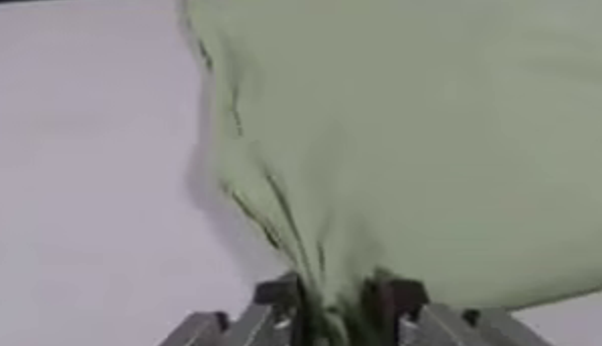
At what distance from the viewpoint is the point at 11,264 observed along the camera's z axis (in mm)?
264

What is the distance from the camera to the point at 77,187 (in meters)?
0.30

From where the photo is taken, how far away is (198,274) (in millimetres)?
260

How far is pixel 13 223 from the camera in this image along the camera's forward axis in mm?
284

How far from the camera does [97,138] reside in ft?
1.10

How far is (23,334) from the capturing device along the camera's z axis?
0.773 feet

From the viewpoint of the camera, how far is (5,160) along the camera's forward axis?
0.32 m

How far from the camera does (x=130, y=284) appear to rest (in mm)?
256
